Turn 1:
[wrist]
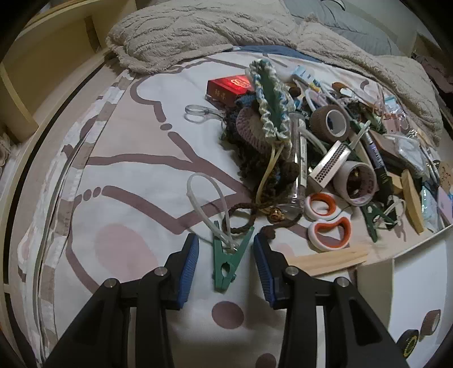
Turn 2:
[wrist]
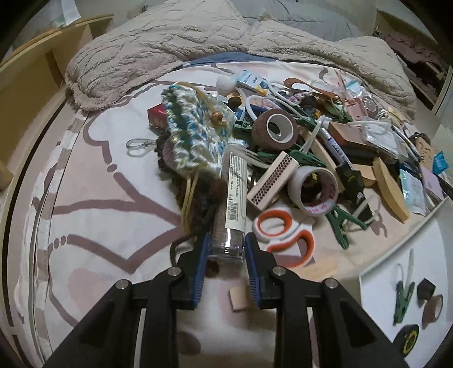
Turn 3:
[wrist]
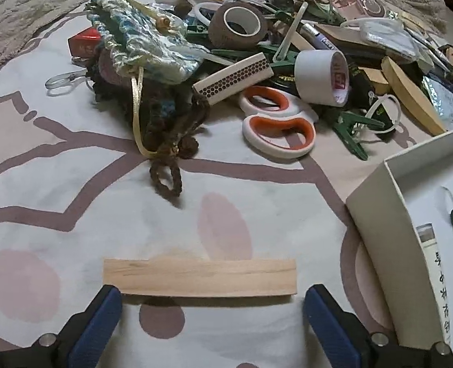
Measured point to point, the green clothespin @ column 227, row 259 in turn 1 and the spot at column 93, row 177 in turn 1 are 15.5 cm apart.
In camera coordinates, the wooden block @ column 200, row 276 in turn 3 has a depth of 11.3 cm.
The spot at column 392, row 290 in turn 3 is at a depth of 11.0 cm.
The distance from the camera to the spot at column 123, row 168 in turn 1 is 15.1 cm.
